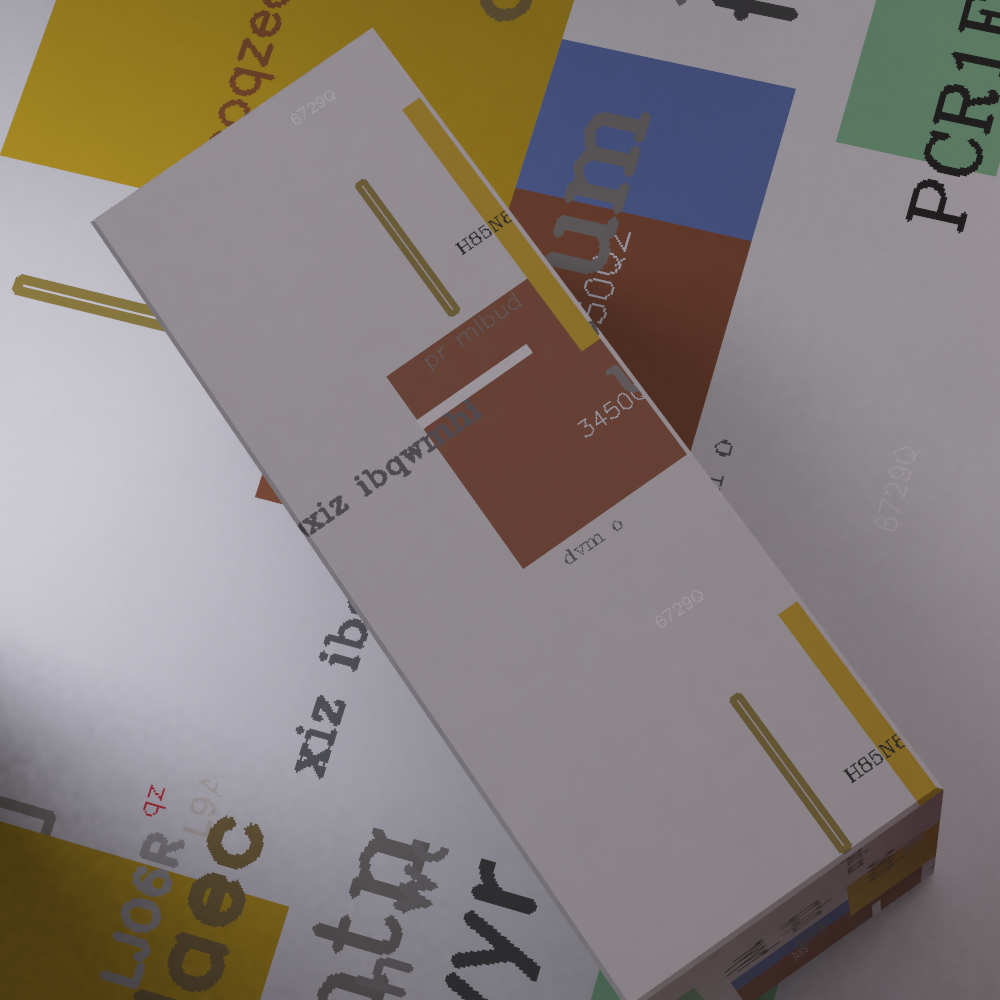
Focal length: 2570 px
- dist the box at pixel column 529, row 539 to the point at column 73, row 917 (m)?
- 0.158 m
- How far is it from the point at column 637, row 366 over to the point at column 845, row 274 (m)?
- 0.048 m
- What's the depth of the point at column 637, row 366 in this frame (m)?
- 0.539 m
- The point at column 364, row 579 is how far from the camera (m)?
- 0.426 m
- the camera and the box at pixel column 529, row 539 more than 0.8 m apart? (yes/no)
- no
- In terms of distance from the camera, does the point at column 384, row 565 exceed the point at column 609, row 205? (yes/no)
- no
